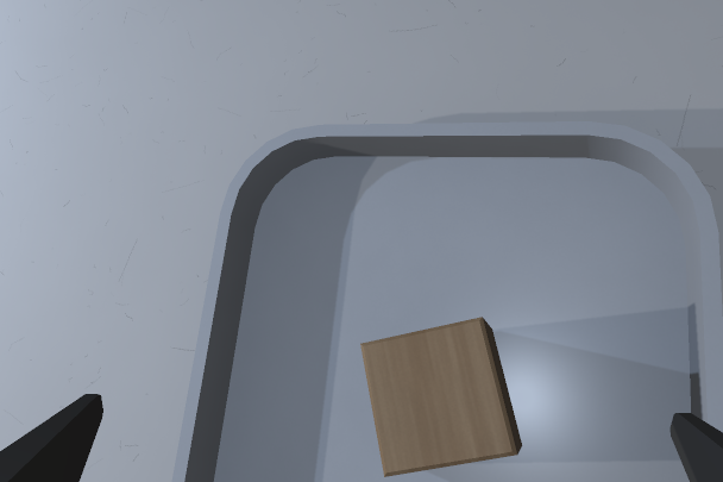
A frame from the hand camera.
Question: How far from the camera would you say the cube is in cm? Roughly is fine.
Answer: Maybe 19 cm.

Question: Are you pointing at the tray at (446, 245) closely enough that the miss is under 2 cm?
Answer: no

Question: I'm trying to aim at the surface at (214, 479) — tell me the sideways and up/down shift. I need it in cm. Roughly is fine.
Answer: 6 cm to the left and 13 cm down in the gripper frame.

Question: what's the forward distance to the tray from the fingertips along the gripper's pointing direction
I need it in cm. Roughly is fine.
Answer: That'd be 14 cm.

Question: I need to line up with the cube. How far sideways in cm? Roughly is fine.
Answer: Maybe 2 cm to the right.

